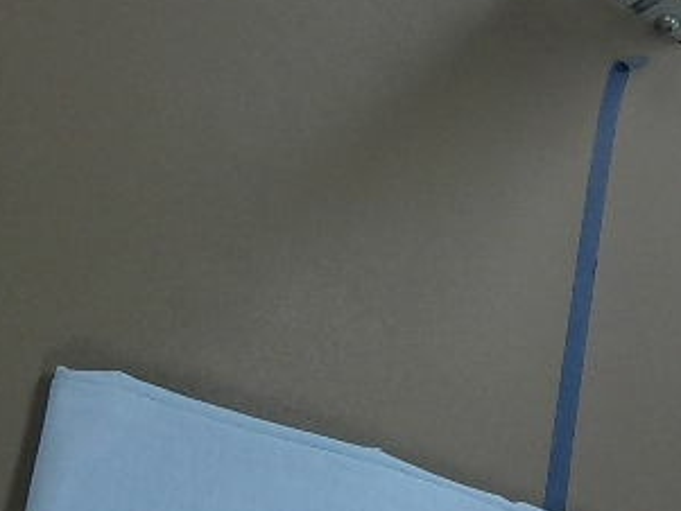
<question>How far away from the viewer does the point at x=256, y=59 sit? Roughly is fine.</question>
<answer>374 millimeters.</answer>
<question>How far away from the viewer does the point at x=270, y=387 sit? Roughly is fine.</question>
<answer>337 millimeters.</answer>
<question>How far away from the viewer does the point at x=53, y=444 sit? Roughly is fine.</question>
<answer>292 millimeters.</answer>
